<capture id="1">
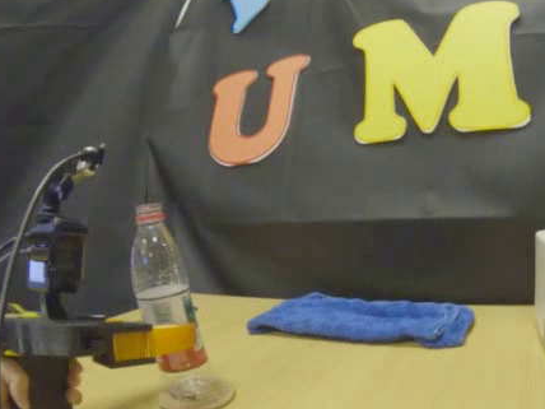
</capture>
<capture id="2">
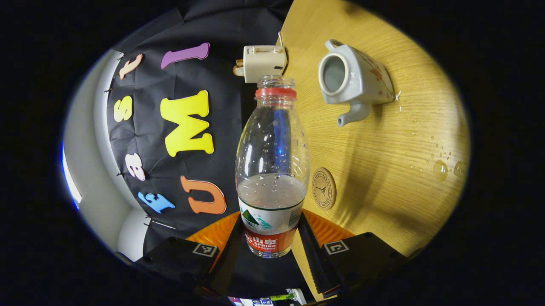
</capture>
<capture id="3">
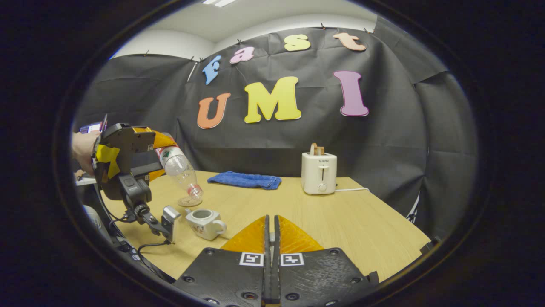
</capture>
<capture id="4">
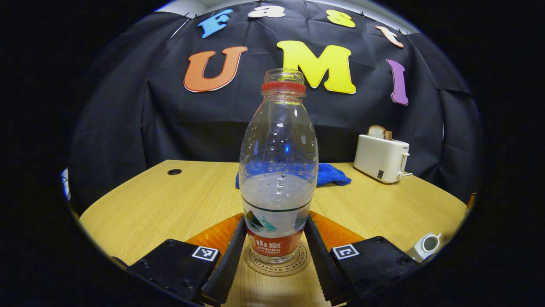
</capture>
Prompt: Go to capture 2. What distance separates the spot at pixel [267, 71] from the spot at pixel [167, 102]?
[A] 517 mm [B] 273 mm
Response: A

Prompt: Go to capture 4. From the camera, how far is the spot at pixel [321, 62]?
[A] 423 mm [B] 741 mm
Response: A

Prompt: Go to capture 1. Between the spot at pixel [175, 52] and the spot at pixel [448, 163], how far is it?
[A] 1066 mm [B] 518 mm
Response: A

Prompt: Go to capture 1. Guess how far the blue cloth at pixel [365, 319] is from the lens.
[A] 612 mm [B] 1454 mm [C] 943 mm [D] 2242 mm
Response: A

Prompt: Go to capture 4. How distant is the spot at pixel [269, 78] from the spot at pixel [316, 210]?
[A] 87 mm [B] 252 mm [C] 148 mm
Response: B

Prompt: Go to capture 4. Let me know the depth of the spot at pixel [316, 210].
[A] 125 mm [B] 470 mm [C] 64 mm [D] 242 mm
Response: D

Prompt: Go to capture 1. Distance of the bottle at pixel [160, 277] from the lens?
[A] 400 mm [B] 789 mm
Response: A

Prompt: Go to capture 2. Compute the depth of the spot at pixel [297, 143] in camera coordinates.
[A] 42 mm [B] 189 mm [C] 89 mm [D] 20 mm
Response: C

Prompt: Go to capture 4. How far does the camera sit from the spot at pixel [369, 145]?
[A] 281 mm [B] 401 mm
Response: B

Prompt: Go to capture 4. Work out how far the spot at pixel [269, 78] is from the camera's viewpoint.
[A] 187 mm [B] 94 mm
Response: B

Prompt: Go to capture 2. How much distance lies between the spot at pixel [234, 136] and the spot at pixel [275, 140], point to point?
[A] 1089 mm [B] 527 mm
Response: B

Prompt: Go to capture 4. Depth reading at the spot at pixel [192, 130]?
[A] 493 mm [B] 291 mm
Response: A

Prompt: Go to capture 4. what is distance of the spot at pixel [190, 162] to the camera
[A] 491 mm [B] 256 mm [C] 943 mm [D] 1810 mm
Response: A

